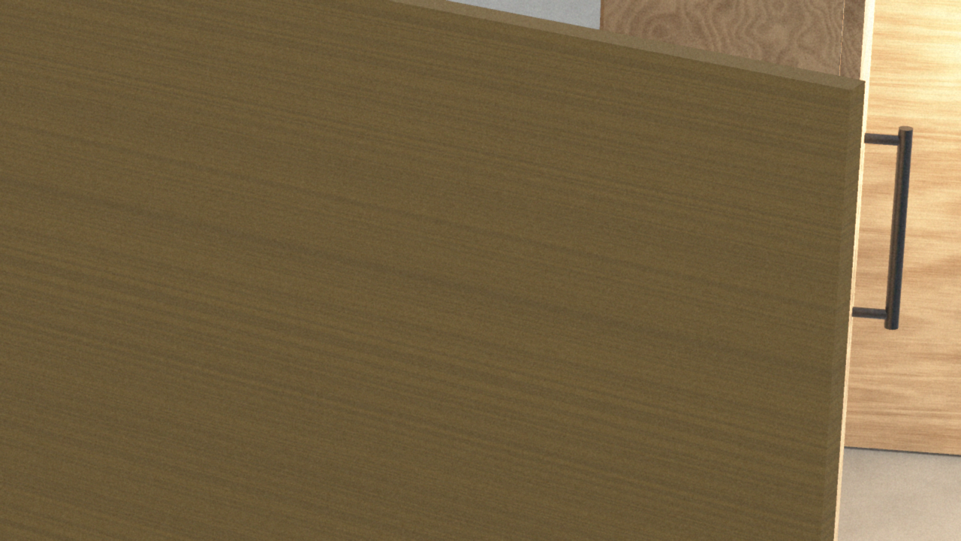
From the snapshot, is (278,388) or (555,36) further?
(278,388)

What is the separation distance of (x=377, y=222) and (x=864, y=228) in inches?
32.53

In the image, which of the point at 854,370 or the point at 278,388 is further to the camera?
the point at 854,370

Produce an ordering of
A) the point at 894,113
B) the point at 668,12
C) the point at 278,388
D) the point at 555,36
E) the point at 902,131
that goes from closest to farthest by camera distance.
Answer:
1. the point at 555,36
2. the point at 278,388
3. the point at 668,12
4. the point at 902,131
5. the point at 894,113

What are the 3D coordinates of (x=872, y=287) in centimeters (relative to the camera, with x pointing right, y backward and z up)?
(32.4, -289.6, -1.4)

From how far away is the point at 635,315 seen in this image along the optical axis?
2.071 metres

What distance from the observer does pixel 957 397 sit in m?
2.922

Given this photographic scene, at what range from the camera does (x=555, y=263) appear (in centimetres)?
208.8

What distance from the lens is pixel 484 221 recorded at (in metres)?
2.104

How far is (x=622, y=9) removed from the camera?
7.788ft

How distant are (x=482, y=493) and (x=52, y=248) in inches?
13.32

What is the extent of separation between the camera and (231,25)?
7.066ft

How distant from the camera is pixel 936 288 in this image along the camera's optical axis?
2.890 meters

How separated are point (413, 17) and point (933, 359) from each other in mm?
953

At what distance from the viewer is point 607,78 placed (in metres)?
2.030

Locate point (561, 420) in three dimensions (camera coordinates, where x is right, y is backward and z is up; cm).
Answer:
(4.9, -212.1, -9.1)

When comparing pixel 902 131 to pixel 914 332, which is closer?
pixel 902 131

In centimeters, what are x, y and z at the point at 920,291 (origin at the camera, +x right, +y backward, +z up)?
(36.3, -289.2, -1.8)

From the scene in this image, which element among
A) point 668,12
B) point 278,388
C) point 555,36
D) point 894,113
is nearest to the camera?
point 555,36

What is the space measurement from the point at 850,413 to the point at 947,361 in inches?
3.71

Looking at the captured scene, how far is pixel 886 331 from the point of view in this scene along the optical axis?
290.9 cm

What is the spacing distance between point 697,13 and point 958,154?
543mm

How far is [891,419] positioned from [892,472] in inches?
2.03
